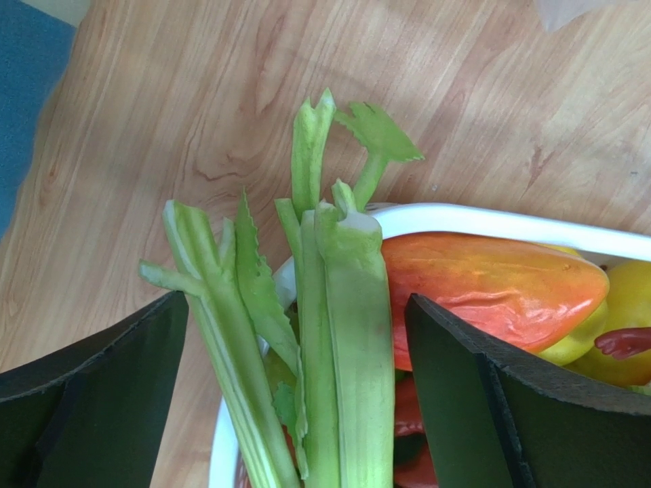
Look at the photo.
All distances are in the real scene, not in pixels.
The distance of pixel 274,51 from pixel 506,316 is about 16 centimetres.
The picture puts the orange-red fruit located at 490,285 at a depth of 16 centimetres.
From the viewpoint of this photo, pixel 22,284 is 24 centimetres away.
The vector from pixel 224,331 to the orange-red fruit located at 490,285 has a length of 10 centimetres.
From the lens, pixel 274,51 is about 21 centimetres away.
